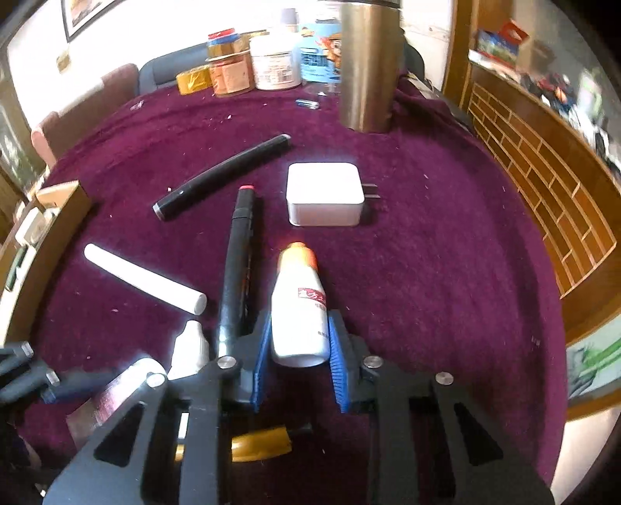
- From the camera, how far is the orange cap near <298, 257> in mm?
- 133 mm
- I want to know how far the orange cap near <298, 257> is from the white marker near <144, 278>. (Unit: mm)
- 104 mm
- Can you see whether pixel <439, 183> or pixel <328, 178> is farther from the camera?
- pixel <439, 183>
